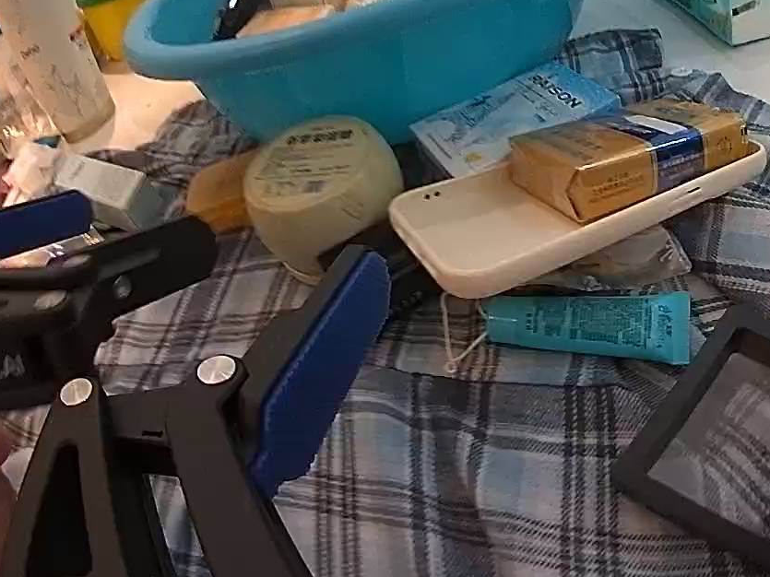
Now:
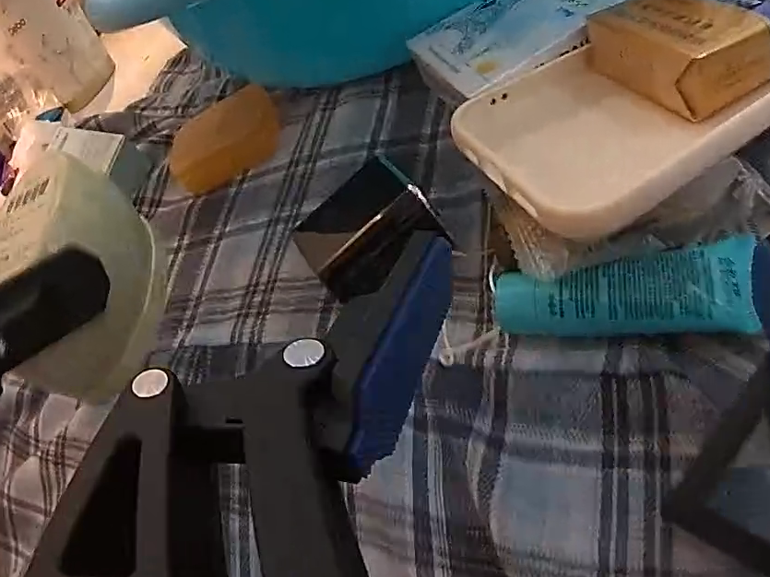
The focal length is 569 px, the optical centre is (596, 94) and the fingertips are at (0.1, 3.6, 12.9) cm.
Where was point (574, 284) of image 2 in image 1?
[546, 312]
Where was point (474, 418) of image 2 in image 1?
[463, 418]
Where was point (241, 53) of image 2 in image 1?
[261, 119]
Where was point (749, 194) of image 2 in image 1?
[671, 259]
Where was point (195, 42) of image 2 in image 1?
[218, 103]
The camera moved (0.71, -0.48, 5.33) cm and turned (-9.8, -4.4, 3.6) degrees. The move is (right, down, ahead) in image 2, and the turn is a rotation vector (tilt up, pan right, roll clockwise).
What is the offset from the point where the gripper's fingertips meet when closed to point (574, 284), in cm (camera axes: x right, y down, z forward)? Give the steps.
Match in image 1: (546, 312)
Lens distortion: too large to triangulate
Depth ≈ 14.3 cm
Right of the camera ≈ -0.6 cm
Down from the camera ≈ 5.0 cm
From the fingertips = (right, down, depth) − fingertips = (-0.6, 5.0, 14.3) − (0.1, 3.6, 12.9) = (-0.7, 1.4, 1.4) cm
Between the fingers? maybe
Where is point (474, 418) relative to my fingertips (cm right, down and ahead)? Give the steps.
Match in image 1: (463, 418)
Lens distortion: too large to triangulate
Depth ≈ 13.1 cm
Right of the camera ≈ -3.2 cm
Down from the camera ≈ 8.6 cm
From the fingertips = (right, down, depth) − fingertips = (-3.2, 8.6, 13.1) − (0.1, 3.6, 12.9) = (-3.3, 5.0, 0.2) cm
Between the fingers? no
